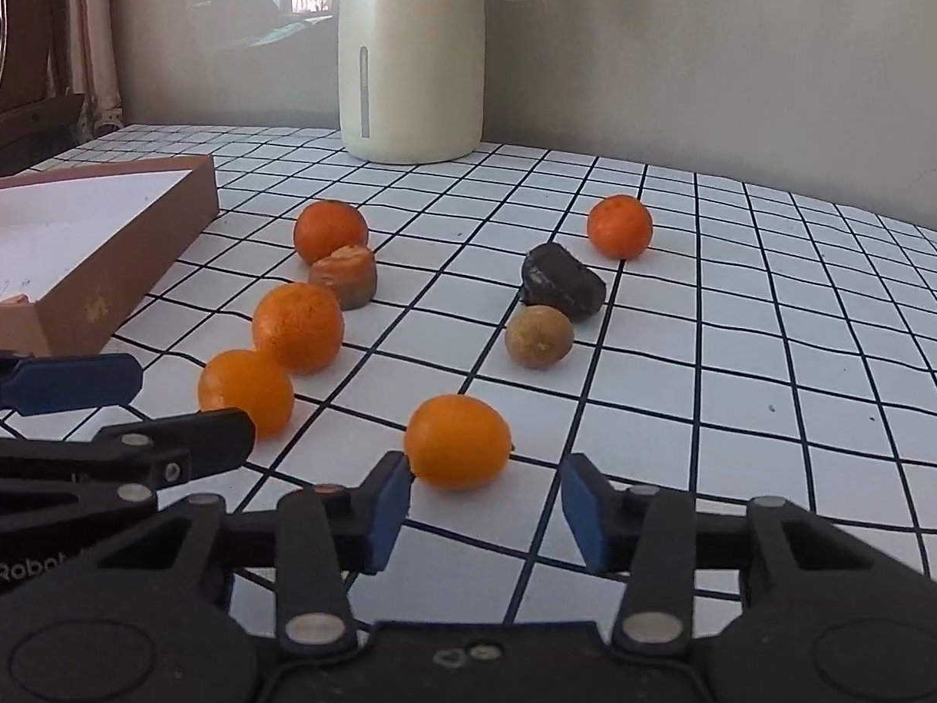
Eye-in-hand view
Query: Give me the width of the smaller orange near (617, 225), please. (in mm) Digits only.
Result: 38
Query: Estimate, in the real 3D scene, the distance from the smaller orange near (617, 225) to the shallow brown cardboard box near (92, 302). (in mm) Digits only.
Result: 285
